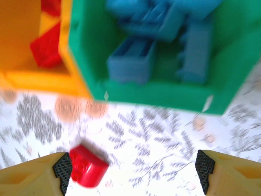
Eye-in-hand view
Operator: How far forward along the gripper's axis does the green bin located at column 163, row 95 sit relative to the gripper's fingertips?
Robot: ~5 centimetres
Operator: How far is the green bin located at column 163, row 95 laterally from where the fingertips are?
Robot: right: 3 centimetres
